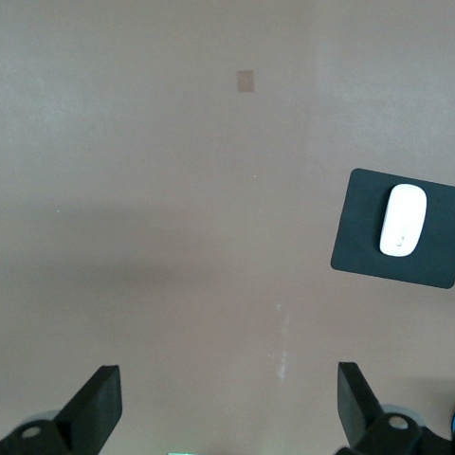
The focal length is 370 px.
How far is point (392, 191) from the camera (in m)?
0.551
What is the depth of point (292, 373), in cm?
63.0
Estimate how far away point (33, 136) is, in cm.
53.7
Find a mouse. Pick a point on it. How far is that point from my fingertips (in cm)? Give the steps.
Where the fingertips would meet: at (231, 370), depth ≈ 16.4 cm
Mouse: at (406, 209), depth ≈ 55.3 cm
Ahead = object depth - fingertip depth = 55.3 - 16.4 = 38.9 cm
Right of the fingertips ≈ 24.0 cm
Down from the fingertips ≈ -9.6 cm
Straight-line distance = √(ahead² + right² + down²) = √(38.9² + 24.0² + (-9.6)²) = 46.7 cm
